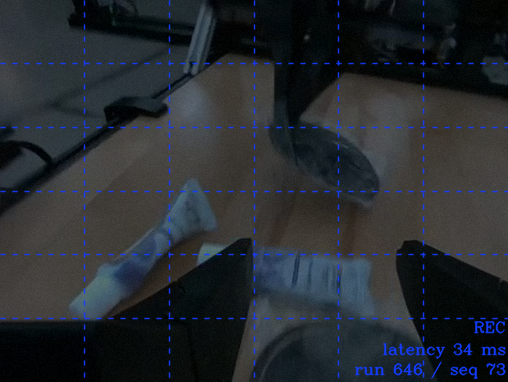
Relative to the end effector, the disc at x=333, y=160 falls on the right.
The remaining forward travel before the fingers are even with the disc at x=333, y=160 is 14.1cm.
